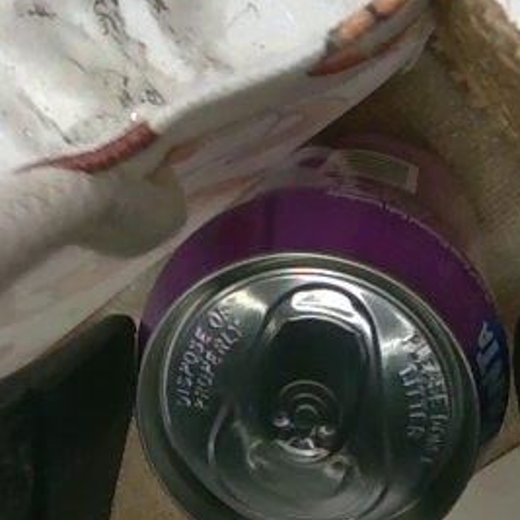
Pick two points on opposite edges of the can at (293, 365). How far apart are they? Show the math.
Actual span ≈ 5.9 cm
Edge pixels: (136, 407), (494, 313)
Apparent span = sqrt((494 - 136)^2 + (407 - 313)^2) = 370 px
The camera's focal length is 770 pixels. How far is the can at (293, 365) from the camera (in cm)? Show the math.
Distance from the camera = focal length * actual span / apparent span = 770 * 5.9 / 370 = 12.3 cm
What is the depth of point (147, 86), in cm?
22.5
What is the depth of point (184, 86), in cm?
22.4
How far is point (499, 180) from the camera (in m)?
0.22
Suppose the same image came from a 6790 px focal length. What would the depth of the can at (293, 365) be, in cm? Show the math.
Distance from the camera = focal length * actual span / apparent span = 6790 * 5.9 / 370 = 108.3 cm
